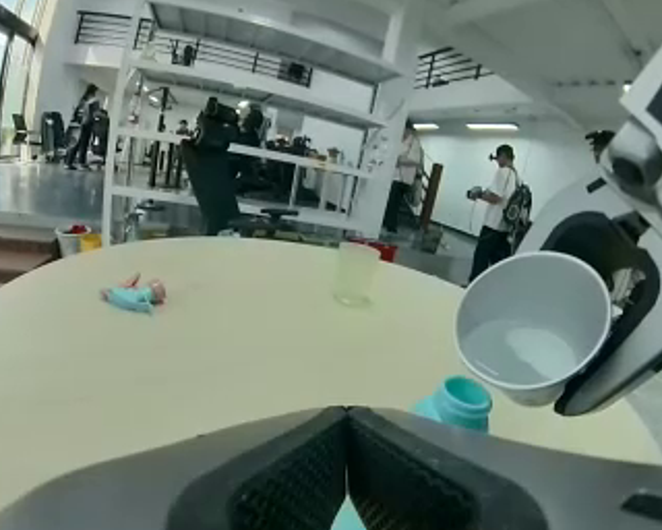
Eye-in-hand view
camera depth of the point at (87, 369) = 26 cm
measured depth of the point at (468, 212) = 524 cm
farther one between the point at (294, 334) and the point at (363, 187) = the point at (363, 187)
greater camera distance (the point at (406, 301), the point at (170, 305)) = the point at (406, 301)
